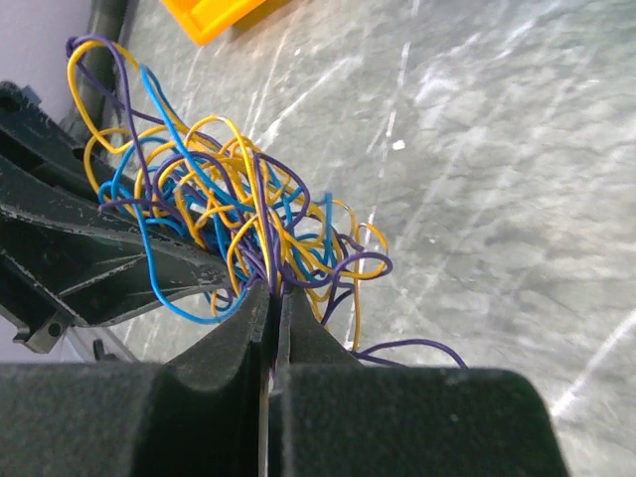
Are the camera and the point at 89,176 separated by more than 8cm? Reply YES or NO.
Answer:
YES
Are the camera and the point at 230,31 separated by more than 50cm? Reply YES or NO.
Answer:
NO
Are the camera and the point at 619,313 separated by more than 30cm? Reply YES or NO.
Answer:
NO
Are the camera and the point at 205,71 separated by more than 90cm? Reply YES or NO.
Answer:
NO
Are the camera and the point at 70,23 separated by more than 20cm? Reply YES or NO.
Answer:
YES
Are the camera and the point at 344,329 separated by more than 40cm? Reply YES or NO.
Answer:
NO
